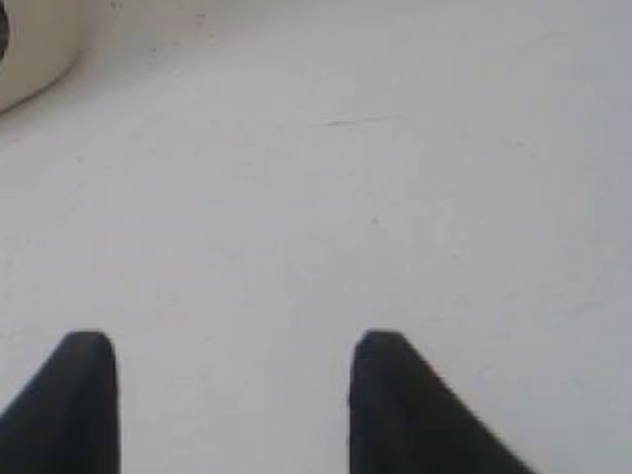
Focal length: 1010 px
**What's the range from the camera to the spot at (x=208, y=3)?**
50.7 cm

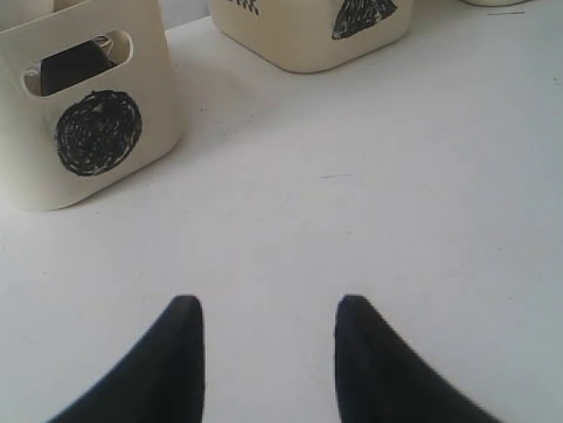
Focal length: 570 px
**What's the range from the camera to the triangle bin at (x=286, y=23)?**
51.2 cm

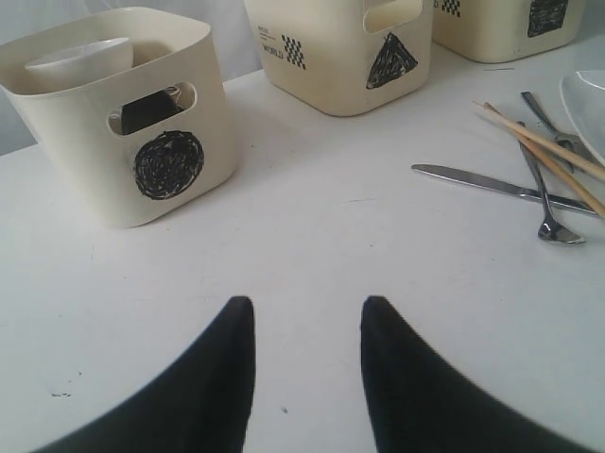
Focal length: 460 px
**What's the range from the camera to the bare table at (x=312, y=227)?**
39.7 cm

